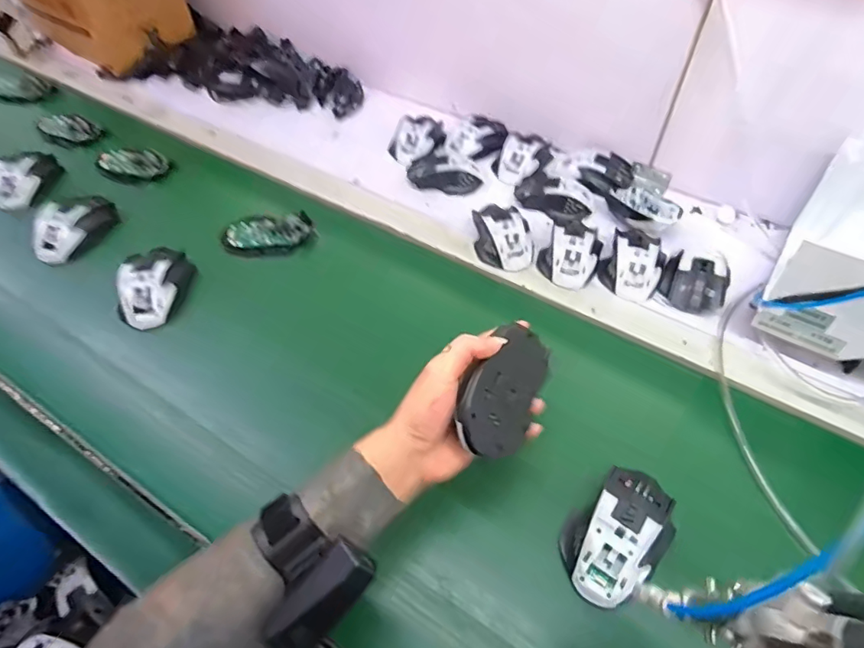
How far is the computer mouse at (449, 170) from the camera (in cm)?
72.9
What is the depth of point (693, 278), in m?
0.58
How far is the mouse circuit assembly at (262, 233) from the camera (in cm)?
65.9
